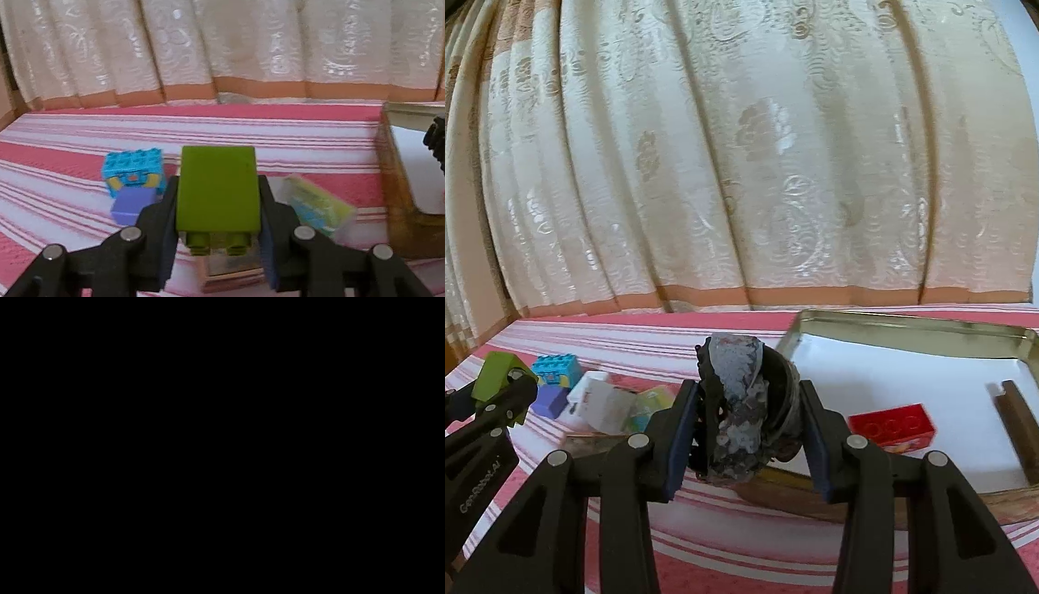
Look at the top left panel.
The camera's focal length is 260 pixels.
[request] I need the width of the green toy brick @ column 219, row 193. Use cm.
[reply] approx. 3.1 cm
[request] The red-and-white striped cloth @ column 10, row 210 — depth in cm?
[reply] approx. 24.1 cm
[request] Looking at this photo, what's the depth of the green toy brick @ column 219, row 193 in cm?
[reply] approx. 9.7 cm
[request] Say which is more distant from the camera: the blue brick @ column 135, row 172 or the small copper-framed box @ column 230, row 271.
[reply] the blue brick
